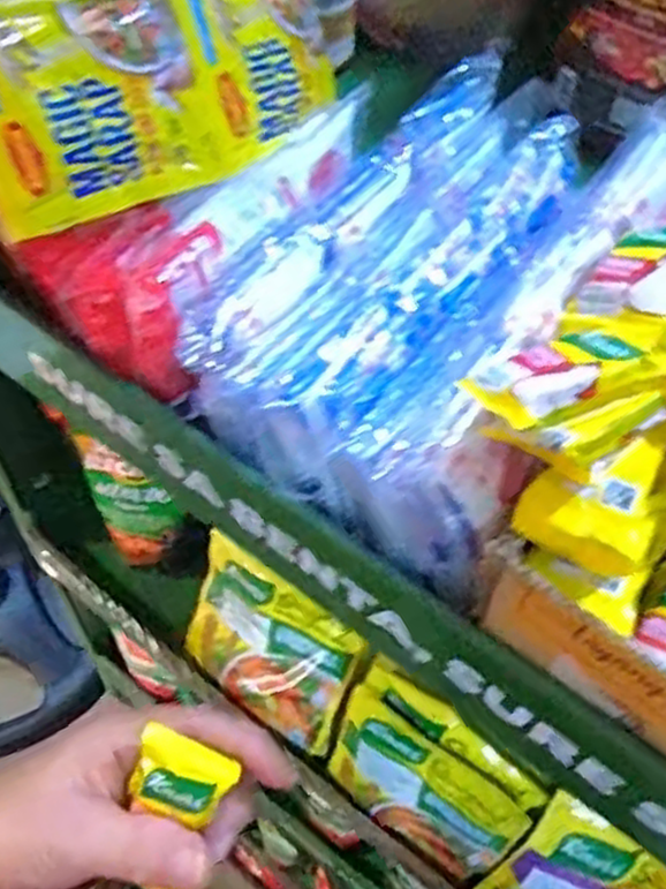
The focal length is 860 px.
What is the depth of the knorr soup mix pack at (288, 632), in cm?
52.8
